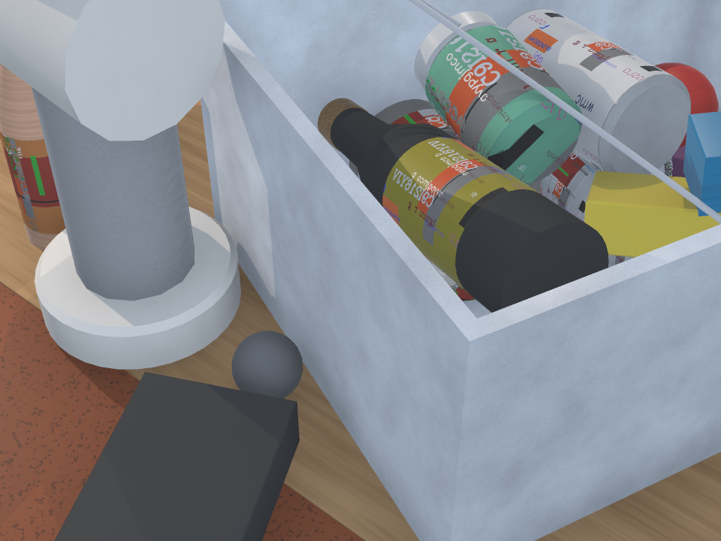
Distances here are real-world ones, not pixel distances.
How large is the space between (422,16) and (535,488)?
1.043 feet

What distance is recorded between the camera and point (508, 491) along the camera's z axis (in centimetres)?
50.7

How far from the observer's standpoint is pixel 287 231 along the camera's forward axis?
1.929 feet

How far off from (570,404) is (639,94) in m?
0.20

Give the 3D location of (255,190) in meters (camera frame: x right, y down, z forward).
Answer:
(-0.059, -0.045, 0.617)

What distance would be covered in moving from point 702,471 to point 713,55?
0.36 metres

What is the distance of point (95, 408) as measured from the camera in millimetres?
618

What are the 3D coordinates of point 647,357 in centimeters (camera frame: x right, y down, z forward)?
(12.9, 3.9, 49.2)

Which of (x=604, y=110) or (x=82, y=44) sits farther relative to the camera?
(x=604, y=110)

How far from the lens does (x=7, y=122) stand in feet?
2.13

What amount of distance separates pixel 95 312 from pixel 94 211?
6.7cm

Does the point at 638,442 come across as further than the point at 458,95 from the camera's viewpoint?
No

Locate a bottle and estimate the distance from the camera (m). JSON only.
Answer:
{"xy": [465, 209], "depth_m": 0.524}

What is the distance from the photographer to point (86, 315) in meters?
0.62

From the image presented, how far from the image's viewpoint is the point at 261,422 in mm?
565

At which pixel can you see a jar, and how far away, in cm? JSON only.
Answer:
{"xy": [496, 98], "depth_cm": 58.3}

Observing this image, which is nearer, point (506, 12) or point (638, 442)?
point (638, 442)

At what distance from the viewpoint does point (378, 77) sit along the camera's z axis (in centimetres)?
70.5

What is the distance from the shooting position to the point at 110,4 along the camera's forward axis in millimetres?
490
